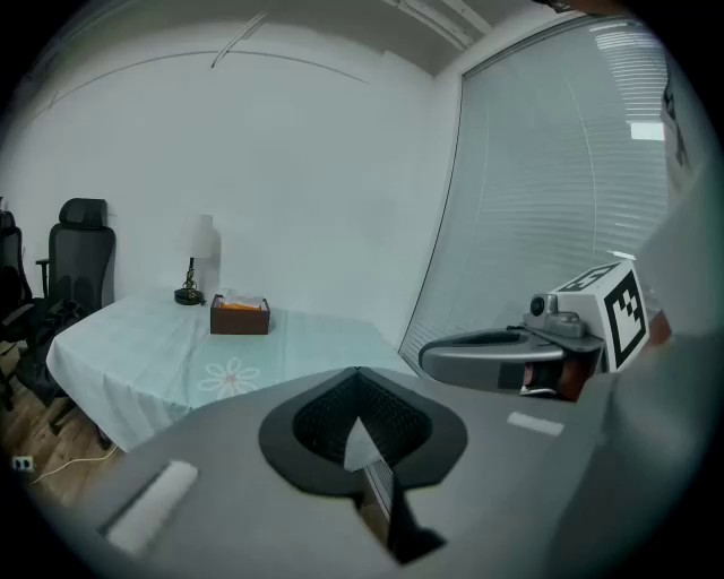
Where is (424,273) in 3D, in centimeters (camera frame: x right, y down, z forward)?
(28.5, -7.1, 73.9)

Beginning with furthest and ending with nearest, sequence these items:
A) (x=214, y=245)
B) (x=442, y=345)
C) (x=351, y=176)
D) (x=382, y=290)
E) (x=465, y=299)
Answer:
(x=382, y=290) > (x=351, y=176) > (x=214, y=245) > (x=465, y=299) > (x=442, y=345)

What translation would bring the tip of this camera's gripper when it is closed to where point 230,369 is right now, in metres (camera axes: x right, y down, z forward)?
(-0.348, 0.156, 0.245)

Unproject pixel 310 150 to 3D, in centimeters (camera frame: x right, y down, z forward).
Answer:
(-24.3, -65.9, 66.6)

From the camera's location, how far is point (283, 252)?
0.751 metres

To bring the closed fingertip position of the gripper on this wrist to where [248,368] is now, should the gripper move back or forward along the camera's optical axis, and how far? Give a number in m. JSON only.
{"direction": "forward", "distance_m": 0.275}

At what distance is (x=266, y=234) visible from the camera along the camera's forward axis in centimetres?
70.2

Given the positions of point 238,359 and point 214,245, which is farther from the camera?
point 214,245

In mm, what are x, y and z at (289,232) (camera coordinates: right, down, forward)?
(-336, -262, 737)

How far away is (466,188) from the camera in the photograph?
563 mm

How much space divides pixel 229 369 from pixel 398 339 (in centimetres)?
73.6

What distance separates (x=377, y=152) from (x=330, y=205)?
392mm

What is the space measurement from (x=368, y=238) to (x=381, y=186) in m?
0.291

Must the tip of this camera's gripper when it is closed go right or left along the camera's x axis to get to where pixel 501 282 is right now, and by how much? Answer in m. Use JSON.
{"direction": "right", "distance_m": 0.412}

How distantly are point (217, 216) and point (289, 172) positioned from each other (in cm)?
38.1

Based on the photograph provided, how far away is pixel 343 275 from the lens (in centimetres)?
88.7

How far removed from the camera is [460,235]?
578mm

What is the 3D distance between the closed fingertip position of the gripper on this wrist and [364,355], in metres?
0.564

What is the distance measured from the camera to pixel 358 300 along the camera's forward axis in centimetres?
95.5

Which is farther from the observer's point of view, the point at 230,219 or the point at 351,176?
the point at 351,176

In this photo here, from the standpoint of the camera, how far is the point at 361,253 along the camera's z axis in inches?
35.06

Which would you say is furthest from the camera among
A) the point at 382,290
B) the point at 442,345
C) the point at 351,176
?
the point at 382,290

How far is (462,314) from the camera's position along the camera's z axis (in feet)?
1.756

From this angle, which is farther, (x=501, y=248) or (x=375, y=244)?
(x=375, y=244)

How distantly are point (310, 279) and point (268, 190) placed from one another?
0.468 meters

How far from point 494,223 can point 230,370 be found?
0.892 m

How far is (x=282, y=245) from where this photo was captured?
0.741 m
